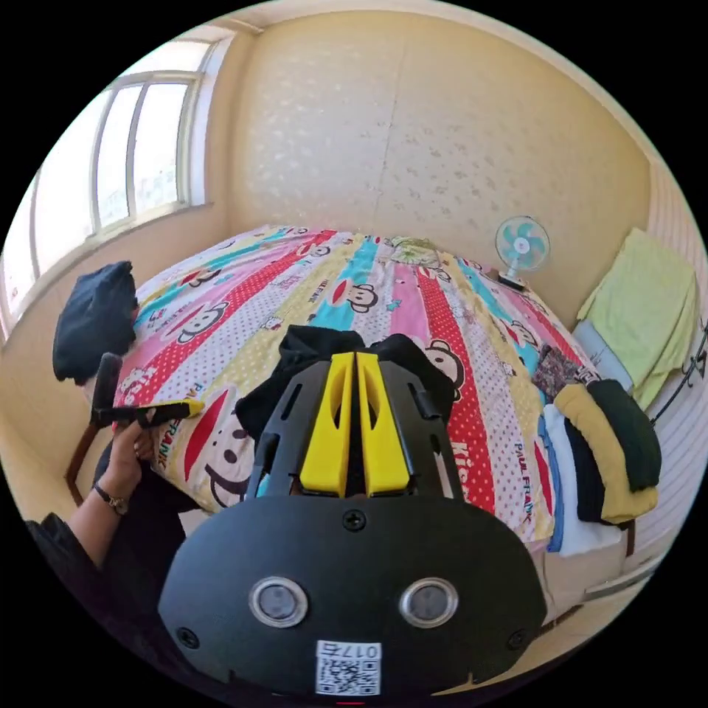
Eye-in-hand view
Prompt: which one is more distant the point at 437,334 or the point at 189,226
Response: The point at 189,226

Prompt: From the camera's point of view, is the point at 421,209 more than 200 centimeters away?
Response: No

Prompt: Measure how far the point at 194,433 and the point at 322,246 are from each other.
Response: 114.9 centimeters

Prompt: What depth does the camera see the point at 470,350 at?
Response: 55.2 centimeters

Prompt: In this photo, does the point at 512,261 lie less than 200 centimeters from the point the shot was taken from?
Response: Yes

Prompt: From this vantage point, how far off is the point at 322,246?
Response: 110.6 centimeters

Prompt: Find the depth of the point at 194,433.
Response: 28.9 centimeters

